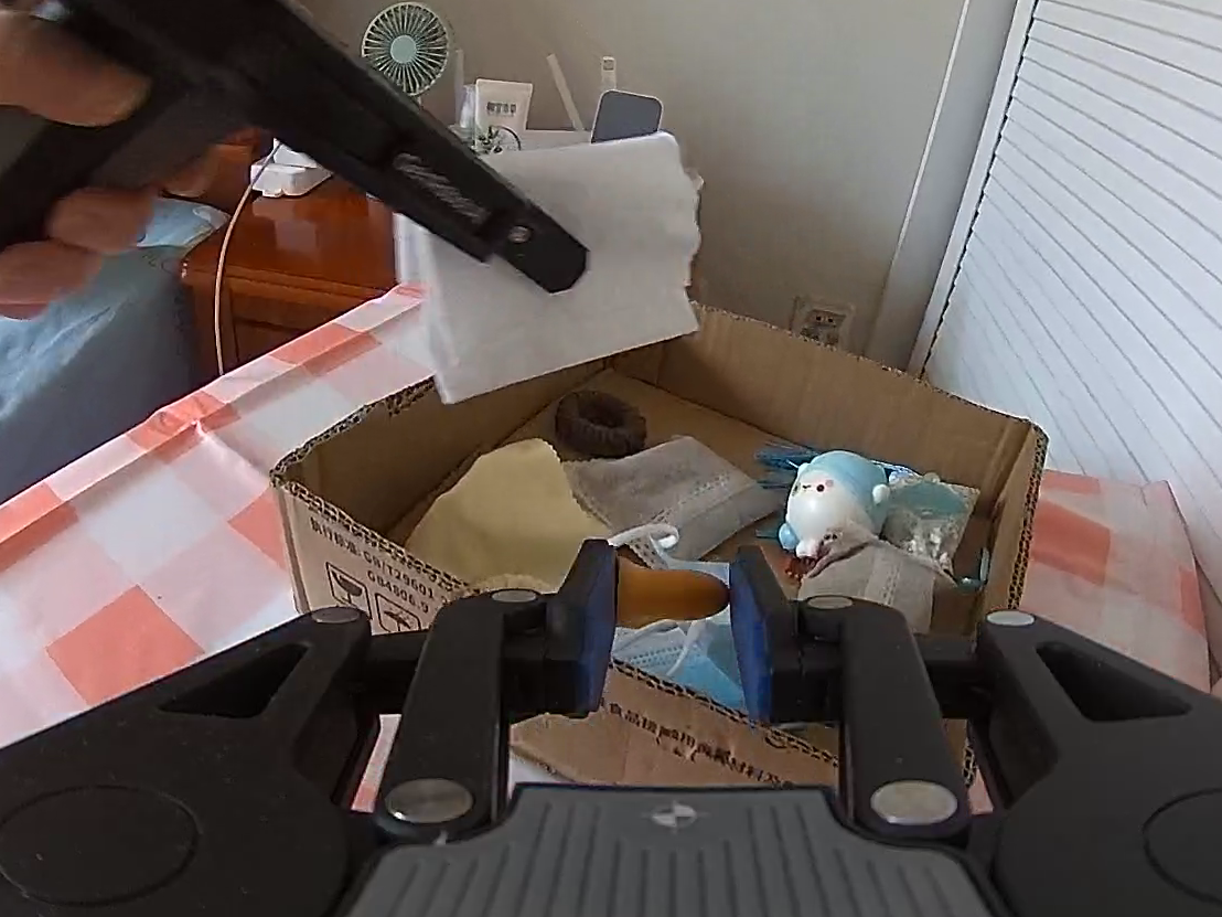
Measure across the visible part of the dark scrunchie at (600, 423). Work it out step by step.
Actual size ≈ 4.7 cm
Edges: (554, 423), (646, 423)
Size in the image = 646 - 554 = 92 px
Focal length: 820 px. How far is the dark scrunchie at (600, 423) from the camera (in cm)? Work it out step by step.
Depth = focal length * actual size / size in the image = 820 * 4.7 / 92 = 41.9 cm
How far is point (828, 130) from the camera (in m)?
0.992
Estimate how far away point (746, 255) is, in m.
1.091
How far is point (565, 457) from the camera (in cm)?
40.7
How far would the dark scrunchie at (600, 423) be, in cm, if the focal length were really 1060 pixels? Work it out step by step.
Depth = focal length * actual size / size in the image = 1060 * 4.7 / 92 = 54.2 cm
